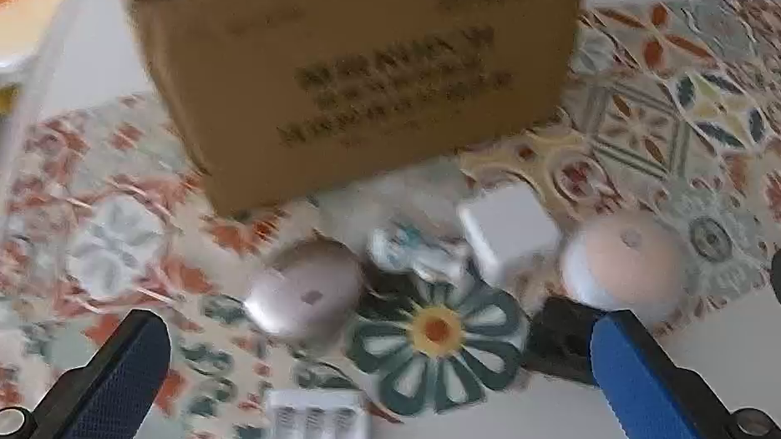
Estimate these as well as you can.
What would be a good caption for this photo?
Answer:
A gripper hovers over small objects and a cardboard box on a colorful patterned surface.
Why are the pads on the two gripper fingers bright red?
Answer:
They aren't red; the pads on the gripper fingers are blue.
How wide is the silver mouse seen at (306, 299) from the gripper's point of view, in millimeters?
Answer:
49 mm
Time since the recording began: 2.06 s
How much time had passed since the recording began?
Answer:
2.06 s had passed since the recording began.
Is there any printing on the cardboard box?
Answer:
Yes, there is dark printing.
